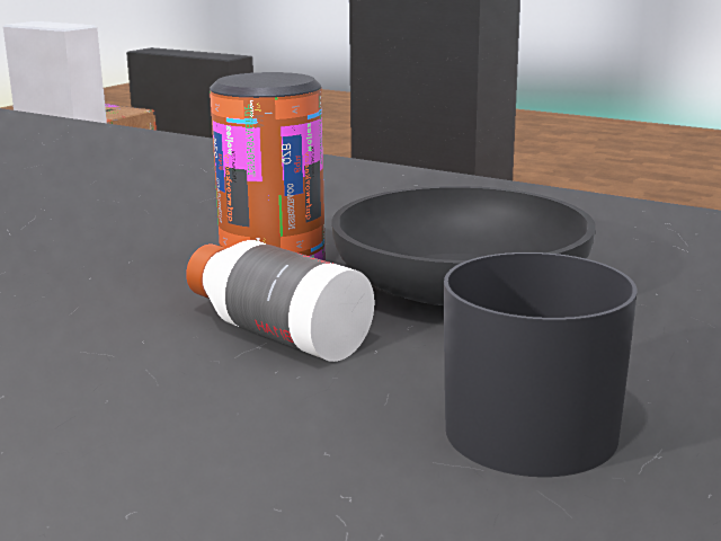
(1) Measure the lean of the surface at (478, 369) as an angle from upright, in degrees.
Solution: 2°
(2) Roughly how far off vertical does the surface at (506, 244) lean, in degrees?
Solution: 58°
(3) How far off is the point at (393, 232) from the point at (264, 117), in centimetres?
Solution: 13.0 cm
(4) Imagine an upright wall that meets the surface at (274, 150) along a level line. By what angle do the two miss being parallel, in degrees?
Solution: 0°
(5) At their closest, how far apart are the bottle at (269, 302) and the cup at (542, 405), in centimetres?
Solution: 7.4 cm
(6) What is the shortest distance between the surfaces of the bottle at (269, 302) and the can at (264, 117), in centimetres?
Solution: 2.0 cm
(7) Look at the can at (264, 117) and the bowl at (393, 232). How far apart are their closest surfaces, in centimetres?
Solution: 0.8 cm
